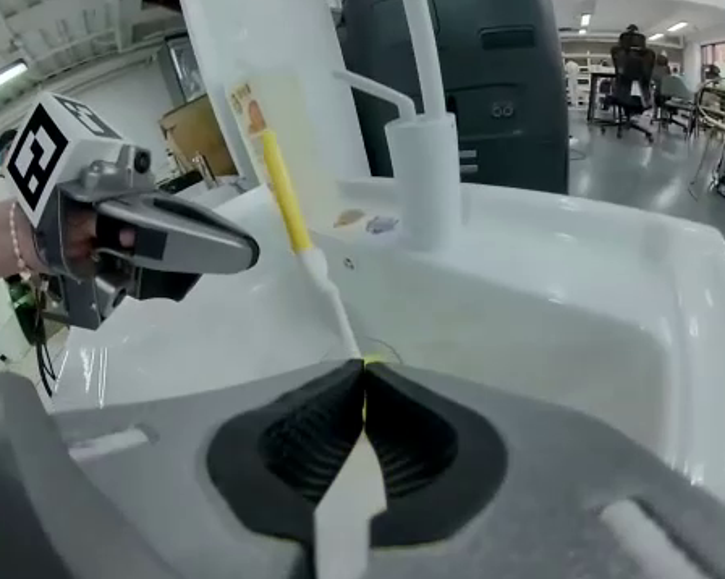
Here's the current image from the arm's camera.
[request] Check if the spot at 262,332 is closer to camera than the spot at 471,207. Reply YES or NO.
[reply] NO
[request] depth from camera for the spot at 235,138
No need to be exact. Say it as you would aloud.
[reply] one hundred seven centimetres
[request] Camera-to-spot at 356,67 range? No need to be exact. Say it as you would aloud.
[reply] forty-eight centimetres
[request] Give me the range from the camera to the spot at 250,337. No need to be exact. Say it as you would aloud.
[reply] thirty-three centimetres
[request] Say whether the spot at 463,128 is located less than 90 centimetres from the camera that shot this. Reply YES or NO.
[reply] YES
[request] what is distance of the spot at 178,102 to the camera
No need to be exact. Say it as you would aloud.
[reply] one hundred thirty-nine centimetres
